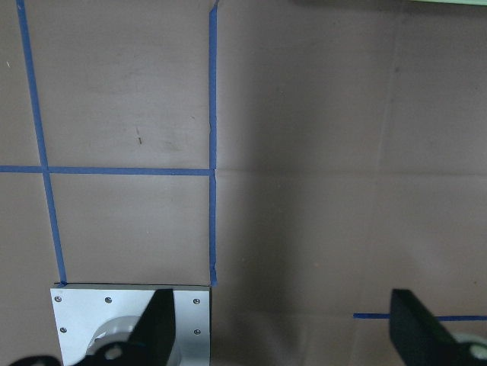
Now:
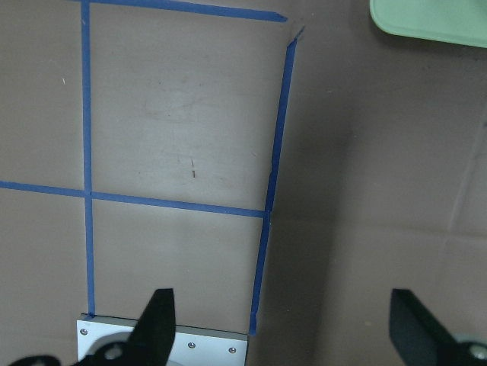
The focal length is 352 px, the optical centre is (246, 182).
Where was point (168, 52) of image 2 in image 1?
[101, 28]
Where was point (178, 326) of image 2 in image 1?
[145, 285]
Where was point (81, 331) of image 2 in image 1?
[56, 298]
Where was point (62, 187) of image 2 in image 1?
[20, 165]
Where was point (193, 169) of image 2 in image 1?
[139, 136]
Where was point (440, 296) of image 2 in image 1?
[377, 232]
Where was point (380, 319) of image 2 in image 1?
[327, 259]
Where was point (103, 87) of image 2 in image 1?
[46, 66]
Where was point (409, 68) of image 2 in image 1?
[322, 24]
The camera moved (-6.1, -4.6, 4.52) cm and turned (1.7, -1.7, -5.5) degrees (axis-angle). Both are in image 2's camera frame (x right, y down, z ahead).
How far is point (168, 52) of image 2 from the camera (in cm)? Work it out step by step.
Match in image 1: (101, 28)
Lens distortion: small
With the camera's turn undone = (101, 28) rotated by (-1.7, 1.7, 5.5) degrees = (129, 30)
Parallax in x = 129 - 168 = -39 px
Pixels from centre = 129 - 246 = -117 px
Depth = (focal length * move right - pixels from centre * move ahead) / parallax = (352 * (-6.1) - (-117) * 4.52) / (-39) = (-2147.2 - (-528.84)) / (-39) = -1618.36 / (-39) = 41.5 cm
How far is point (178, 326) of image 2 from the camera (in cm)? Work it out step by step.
Match in image 1: (145, 285)
Lens distortion: small
With the camera's turn undone = (145, 285) rotated by (-1.7, 1.7, 5.5) degrees = (145, 286)
Parallax in y = 286 - 326 = -40 px
Pixels from centre = 286 - 182 = 104 px
Depth = (focal length * move down - pixels from centre * move ahead) / parallax = (352 * (-4.6) - 104 * 4.52) / (-40) = (-1619.2 - 470.08) / (-40) = -2089.28 / (-40) = 52.2 cm
